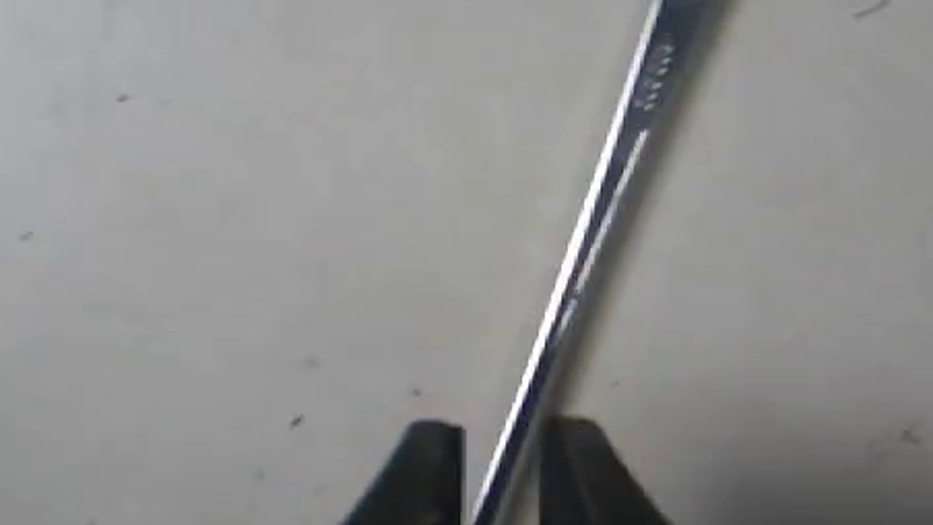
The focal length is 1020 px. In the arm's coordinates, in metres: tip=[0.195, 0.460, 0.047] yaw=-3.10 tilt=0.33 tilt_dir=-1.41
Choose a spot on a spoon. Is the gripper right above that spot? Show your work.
Spoon: pixel (607, 182)
Going straight down, the gripper lands at: (513, 399)
Gap right in the image ≈ 0.016 m
Gap up in the image ≈ 0.037 m
Image right, in the arm's axes = (cos(yaw), sin(yaw)) = (cos(-3.10), sin(-3.10)) = (-0.999, -0.042)
Image up, in the arm's axes = (-sin(yaw), cos(yaw)) = (0.042, -0.999)
Move = gap right × image right + gap up × image up = 0.016 × (-0.999, -0.042) + 0.037 × (0.042, -0.999) = (-0.014, -0.038) m
Target = tip + move = (0.195, 0.460) + (-0.014, -0.038) = (0.181, 0.422) m
Distance to move = √((-0.014)² + (-0.038)²) = 0.040 m
Lined up (within 0.02 m)? 0.040 ≥ 0.02, so no
